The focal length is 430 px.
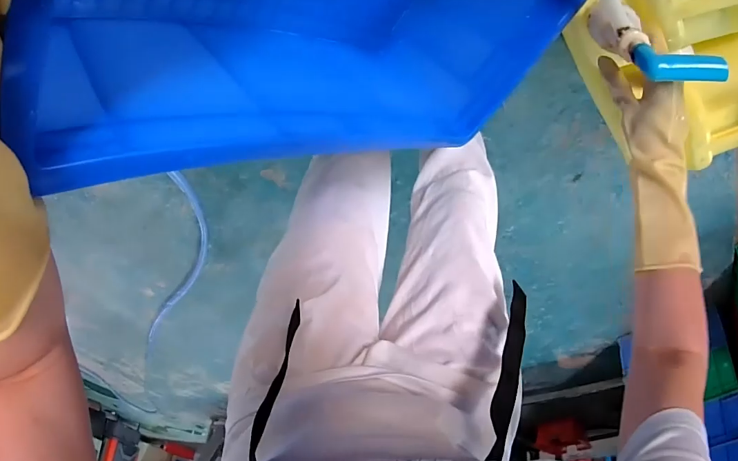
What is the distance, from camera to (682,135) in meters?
0.353

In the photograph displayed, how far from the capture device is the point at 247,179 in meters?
1.155

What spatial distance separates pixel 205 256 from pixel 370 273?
3.433 ft

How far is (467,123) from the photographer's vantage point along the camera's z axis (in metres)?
0.466

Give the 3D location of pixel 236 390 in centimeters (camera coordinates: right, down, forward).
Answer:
(-15.2, 18.1, 44.4)

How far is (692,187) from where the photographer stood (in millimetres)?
955

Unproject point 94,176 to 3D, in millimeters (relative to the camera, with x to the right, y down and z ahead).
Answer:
(-126, -28, 166)

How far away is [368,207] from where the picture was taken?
0.627 m

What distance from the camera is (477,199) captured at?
0.564m

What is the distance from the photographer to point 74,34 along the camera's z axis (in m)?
0.213

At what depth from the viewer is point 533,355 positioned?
72.75 inches

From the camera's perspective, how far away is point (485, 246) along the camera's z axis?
531 millimetres

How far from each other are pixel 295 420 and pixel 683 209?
43.6 cm

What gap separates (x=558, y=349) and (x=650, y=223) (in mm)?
1617

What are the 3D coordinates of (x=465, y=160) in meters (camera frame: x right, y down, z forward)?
(0.147, -0.108, 0.631)

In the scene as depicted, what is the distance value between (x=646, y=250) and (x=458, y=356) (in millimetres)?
237
